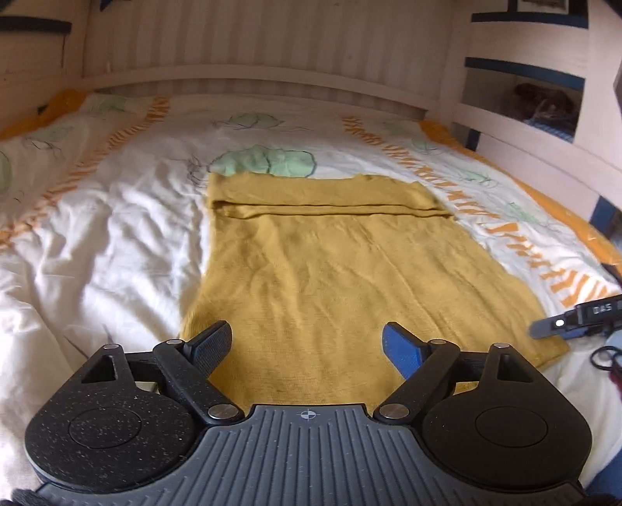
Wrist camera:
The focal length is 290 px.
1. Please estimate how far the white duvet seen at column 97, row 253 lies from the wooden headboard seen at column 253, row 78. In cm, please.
Roughly 114.1 cm.
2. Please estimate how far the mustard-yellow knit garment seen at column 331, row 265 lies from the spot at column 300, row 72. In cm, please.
Roughly 116.6 cm.
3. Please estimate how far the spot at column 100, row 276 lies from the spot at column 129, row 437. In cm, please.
Roughly 25.0 cm.
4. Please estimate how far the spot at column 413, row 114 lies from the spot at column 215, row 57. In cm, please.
Roughly 103.9 cm.
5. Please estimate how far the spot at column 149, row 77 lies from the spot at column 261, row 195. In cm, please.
Roughly 108.2 cm.
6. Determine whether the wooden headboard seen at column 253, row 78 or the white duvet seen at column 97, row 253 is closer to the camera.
The white duvet is closer to the camera.
